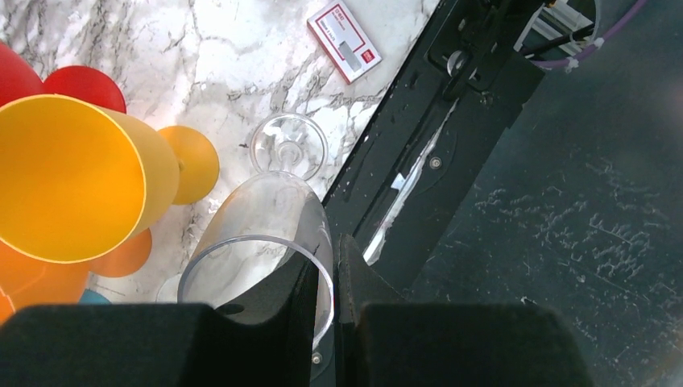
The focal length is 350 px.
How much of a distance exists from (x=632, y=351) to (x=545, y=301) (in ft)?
0.44

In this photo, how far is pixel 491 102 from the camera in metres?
0.35

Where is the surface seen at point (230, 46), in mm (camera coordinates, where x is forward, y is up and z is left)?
(324, 141, 107)

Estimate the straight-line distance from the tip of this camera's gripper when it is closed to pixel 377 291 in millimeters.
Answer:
67

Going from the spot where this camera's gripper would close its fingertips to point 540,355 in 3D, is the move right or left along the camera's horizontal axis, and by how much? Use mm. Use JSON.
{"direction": "right", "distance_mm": 25}

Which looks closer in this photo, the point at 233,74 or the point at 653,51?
the point at 233,74

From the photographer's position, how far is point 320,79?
33.6 centimetres

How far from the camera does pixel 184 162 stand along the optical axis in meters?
0.33

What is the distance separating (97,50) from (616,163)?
53.4cm

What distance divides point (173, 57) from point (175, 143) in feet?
0.26

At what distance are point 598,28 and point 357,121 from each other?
265 millimetres

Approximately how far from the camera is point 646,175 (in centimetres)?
38.2

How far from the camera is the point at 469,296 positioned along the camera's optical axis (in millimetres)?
381

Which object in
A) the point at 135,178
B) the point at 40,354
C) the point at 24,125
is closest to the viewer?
the point at 40,354

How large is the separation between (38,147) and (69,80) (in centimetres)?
16.4

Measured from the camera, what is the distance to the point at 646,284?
1.316 feet

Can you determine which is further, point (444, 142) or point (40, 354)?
point (444, 142)

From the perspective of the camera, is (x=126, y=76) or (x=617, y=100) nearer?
(x=126, y=76)

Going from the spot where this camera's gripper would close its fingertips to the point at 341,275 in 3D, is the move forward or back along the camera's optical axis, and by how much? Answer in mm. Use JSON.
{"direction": "back", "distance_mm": 49}

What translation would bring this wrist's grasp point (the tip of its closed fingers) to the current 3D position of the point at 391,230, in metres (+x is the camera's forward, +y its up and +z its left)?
(0.213, -0.015, -0.055)

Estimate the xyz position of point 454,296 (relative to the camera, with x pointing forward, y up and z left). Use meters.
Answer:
(0.379, -0.108, -0.120)

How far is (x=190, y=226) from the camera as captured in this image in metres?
0.34

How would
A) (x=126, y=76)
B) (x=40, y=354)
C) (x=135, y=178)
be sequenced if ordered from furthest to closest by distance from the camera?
1. (x=126, y=76)
2. (x=135, y=178)
3. (x=40, y=354)

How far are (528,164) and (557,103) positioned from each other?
0.227ft

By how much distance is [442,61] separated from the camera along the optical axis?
0.34m

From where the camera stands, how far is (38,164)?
197 mm

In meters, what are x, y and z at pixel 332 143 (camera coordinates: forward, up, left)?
(0.346, 0.053, 0.013)
